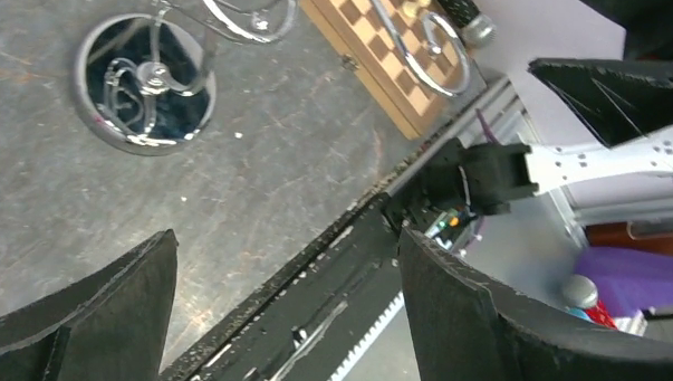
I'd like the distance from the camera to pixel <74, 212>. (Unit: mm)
About 420 mm.
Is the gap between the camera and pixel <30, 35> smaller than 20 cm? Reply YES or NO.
NO.
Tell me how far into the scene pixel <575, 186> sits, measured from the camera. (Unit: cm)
It's about 91.9 cm away.
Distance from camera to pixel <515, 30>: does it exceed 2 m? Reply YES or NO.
NO.
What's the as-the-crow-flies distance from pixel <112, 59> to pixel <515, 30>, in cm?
Straight line: 65.4 cm.
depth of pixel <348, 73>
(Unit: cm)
About 65.2 cm from the camera.
